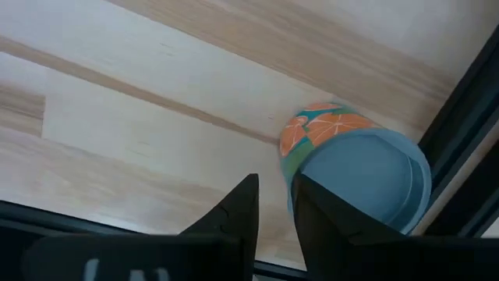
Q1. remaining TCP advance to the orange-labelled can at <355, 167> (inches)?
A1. ~0.3 in

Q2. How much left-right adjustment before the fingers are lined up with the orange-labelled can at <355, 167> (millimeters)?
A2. Right 37 mm

